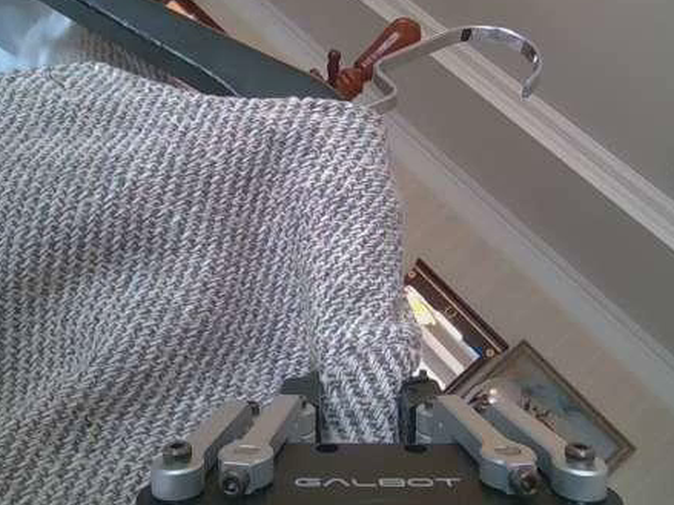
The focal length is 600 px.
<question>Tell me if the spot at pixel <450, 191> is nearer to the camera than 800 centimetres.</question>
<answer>Yes</answer>
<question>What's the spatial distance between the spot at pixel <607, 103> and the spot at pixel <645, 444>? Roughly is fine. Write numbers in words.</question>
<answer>One hundred ninety centimetres</answer>
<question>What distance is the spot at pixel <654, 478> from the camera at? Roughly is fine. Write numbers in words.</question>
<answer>Three hundred eighteen centimetres</answer>
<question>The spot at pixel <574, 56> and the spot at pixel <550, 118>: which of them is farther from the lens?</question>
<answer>The spot at pixel <550, 118></answer>
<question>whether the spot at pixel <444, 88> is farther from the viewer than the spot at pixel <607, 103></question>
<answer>Yes</answer>
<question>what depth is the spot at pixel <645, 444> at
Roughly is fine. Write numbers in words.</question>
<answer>Three hundred twenty-five centimetres</answer>
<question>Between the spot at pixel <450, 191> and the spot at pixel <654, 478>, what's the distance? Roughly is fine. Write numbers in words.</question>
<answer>Two hundred one centimetres</answer>
